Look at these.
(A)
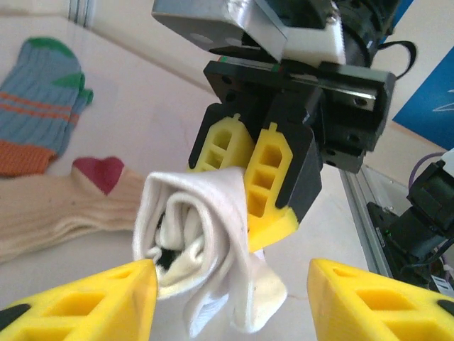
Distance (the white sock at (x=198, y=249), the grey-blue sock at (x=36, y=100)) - 34.1 cm.
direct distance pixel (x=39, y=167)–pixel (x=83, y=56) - 33.3 cm.
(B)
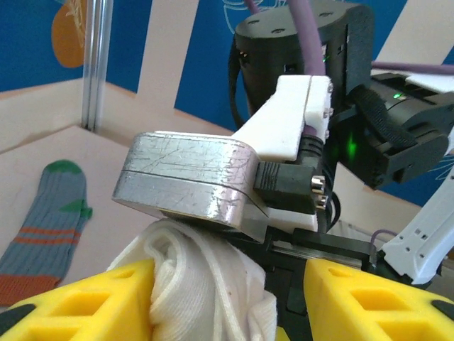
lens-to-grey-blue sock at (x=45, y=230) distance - 44.3 cm.
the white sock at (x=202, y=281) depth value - 7.7 cm.
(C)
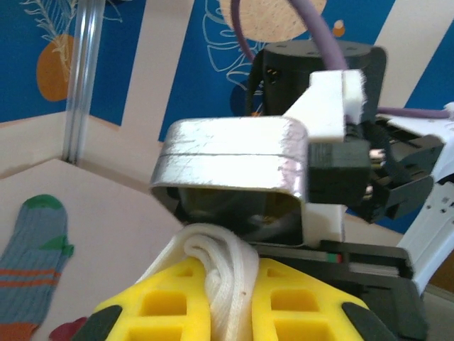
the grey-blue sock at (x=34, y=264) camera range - 43.1 cm.
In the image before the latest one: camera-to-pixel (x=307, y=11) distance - 9.8 cm.
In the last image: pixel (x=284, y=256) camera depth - 11.4 cm.
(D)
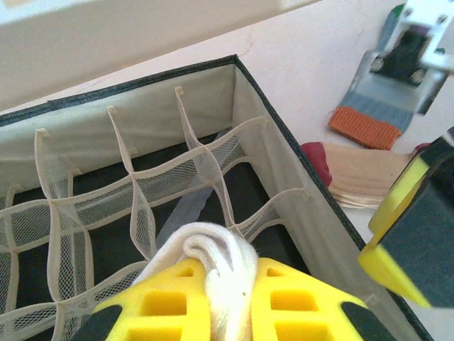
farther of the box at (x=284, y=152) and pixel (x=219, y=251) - The box at (x=284, y=152).
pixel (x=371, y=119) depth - 34.2 cm.
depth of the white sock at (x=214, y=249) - 8.0 cm.
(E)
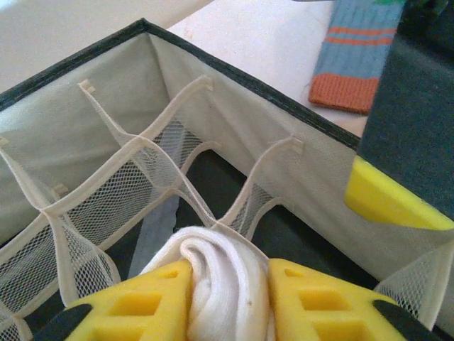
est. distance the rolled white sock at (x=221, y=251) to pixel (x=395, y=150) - 6.2 cm.
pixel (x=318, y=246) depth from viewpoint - 19.7 cm.
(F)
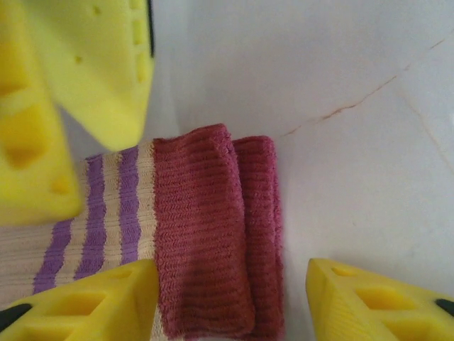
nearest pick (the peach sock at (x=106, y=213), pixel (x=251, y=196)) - Pixel (x=251, y=196).
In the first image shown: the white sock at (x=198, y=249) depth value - 9.4 cm.
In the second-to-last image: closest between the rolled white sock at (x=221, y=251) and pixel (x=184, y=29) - The rolled white sock at (x=221, y=251).
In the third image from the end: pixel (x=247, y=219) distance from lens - 28.0 cm.
